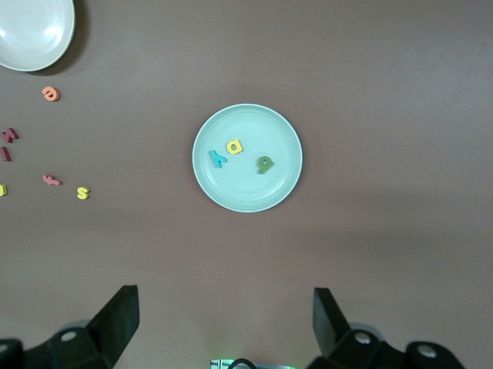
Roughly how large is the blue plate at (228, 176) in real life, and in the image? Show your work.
Physical size ≈ 19.9 cm
Opposite edges: (192, 157), (302, 157)
Size in the image = 302 - 192 = 110 px
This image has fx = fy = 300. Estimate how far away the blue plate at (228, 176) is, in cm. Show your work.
Depth = focal length * physical size / size in the image = 300 * 19.9 / 110 = 54.3 cm
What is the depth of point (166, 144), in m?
0.567
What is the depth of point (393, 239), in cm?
58.3
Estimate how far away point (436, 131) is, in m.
0.532
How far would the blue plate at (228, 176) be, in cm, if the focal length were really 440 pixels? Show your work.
Depth = focal length * physical size / size in the image = 440 * 19.9 / 110 = 79.6 cm
